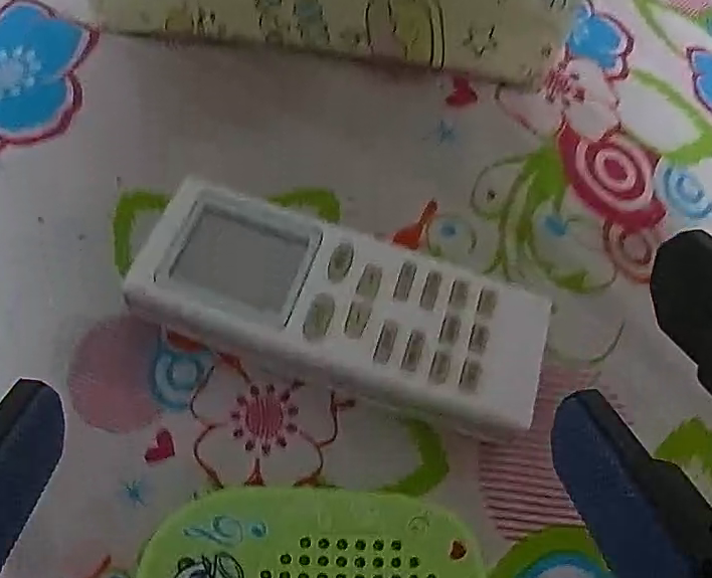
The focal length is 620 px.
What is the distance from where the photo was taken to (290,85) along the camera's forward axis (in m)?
0.235

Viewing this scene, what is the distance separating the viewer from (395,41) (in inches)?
9.09

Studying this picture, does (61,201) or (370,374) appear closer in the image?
(370,374)

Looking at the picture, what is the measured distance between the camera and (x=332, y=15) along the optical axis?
0.724ft

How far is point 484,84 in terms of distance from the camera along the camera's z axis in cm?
25.3

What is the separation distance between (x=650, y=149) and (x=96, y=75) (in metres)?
0.240

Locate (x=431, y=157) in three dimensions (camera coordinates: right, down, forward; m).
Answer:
(0.029, -0.049, 0.228)

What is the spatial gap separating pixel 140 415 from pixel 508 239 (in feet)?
0.446

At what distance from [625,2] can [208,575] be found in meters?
0.350

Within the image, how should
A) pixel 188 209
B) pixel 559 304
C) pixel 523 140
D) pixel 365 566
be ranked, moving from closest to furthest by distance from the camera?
pixel 365 566 → pixel 188 209 → pixel 559 304 → pixel 523 140

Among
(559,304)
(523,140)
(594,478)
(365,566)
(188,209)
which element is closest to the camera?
(594,478)

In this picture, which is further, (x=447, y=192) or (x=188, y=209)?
(x=447, y=192)

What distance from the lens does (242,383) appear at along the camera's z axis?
0.583 feet

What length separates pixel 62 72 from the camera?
0.221m

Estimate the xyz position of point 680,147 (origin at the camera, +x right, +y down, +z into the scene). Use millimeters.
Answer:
(153, -61, 256)

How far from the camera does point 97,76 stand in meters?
0.223

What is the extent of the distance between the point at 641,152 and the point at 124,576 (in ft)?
0.833

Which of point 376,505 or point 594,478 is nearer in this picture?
point 594,478

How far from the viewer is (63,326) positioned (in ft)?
0.575

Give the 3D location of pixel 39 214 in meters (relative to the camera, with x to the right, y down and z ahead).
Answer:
(-0.108, -0.023, 0.191)

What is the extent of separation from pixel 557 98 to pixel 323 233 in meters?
0.142

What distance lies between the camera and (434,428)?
18.0 centimetres

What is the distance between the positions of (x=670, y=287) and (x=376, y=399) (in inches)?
3.75
